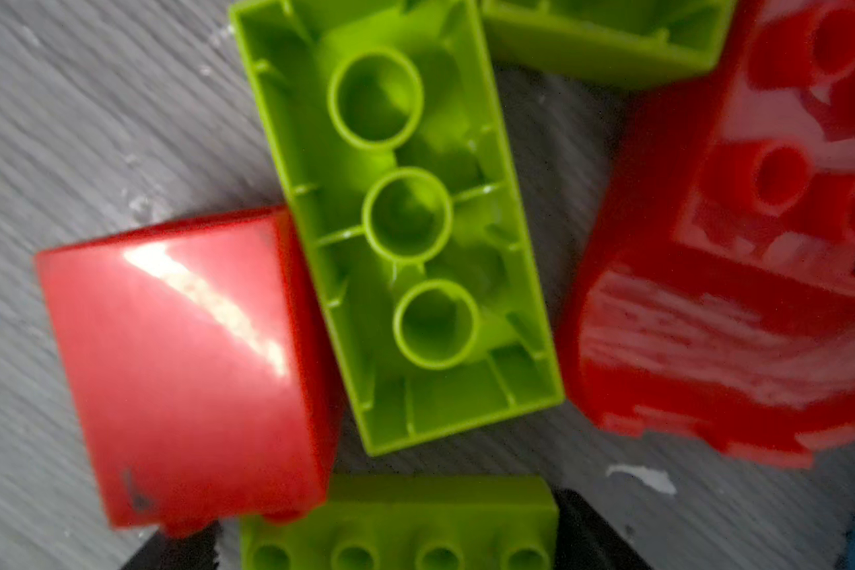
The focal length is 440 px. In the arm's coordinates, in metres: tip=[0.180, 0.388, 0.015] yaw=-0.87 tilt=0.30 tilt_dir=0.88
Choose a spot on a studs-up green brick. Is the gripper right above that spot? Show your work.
Studs-up green brick: pixel (400, 567)
Where the gripper would land: (384, 512)
Error right in the image ≈ 0.003 m
Error up in the image ≈ -0.005 m
Image right, in the arm's axes = (cos(yaw), sin(yaw)) = (cos(-0.87), sin(-0.87)) = (0.645, -0.764)
Image up, in the arm's axes = (-sin(yaw), cos(yaw)) = (0.764, 0.645)
Move = error right · image right + error up · image up = 0.003 · (0.645, -0.764) + (-0.005) · (0.764, 0.645) = (-0.002, -0.006) m
Goal = tip + move = (0.180, 0.388) + (-0.002, -0.006) = (0.178, 0.382) m
Length of the move = √((-0.002)² + (-0.006)²) = 0.006 m
Lined up (within 0.02 m)? 0.006 < 0.02, so yes
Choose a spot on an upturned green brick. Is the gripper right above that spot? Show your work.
Upturned green brick: pixel (397, 189)
Where the gripper would land: (384, 512)
Error right in the image ≈ 0.003 m
Error up in the image ≈ 0.064 m
Image right, in the arm's axes = (cos(yaw), sin(yaw)) = (cos(-0.87), sin(-0.87)) = (0.645, -0.764)
Image up, in the arm's axes = (-sin(yaw), cos(yaw)) = (0.764, 0.645)
Move = error right · image right + error up · image up = 0.003 · (0.645, -0.764) + 0.064 · (0.764, 0.645) = (0.051, 0.039) m
Goal = tip + move = (0.180, 0.388) + (0.051, 0.039) = (0.231, 0.427) m
Length of the move = √(0.051² + 0.039²) = 0.064 m
Lined up (within 0.02 m)? 0.064 ≥ 0.02, so no
